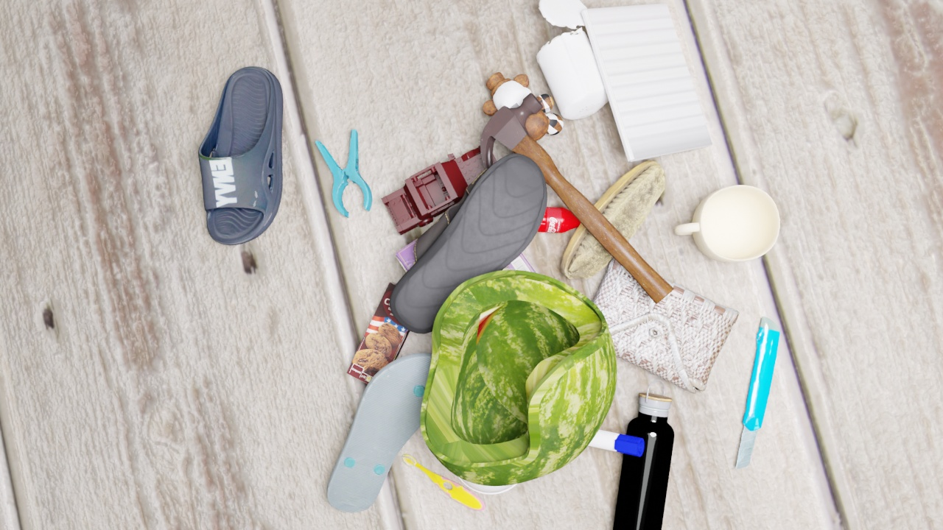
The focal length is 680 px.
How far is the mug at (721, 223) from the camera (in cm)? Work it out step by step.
Opposite edges: (674, 228), (779, 228)
Actual size across the line of sight ≈ 13.6 cm
Size in pixels = 779 − 674 = 105 px
Distance = focal length × actual size / size in pixels = 680 × 13.6 / 105 = 88.1 cm
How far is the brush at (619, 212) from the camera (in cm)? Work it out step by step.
Opposite edges: (661, 166), (565, 275)
Actual size across the line of sight ≈ 19.5 cm
Size in pixels = √((661 − 565)² + (275 − 166)²) = 145 px
Distance = focal length × actual size / size in pixels = 680 × 19.5 / 145 = 91.4 cm
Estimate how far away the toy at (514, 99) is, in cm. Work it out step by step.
Opposite edges: (483, 103), (563, 128)
Actual size across the line of sight ≈ 11.5 cm
Size in pixels = √((563 − 483)² + (128 − 103)²) = 84 px
Distance = focal length × actual size / size in pixels = 680 × 11.5 / 84 = 93.1 cm
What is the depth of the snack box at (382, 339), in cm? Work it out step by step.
Opposite edges: (394, 284), (351, 375)
Actual size across the line of sight ≈ 14.3 cm
Size in pixels = √((394 − 351)² + (375 − 284)²) = 101 px
Distance = focal length × actual size / size in pixels = 680 × 14.3 / 101 = 96.3 cm
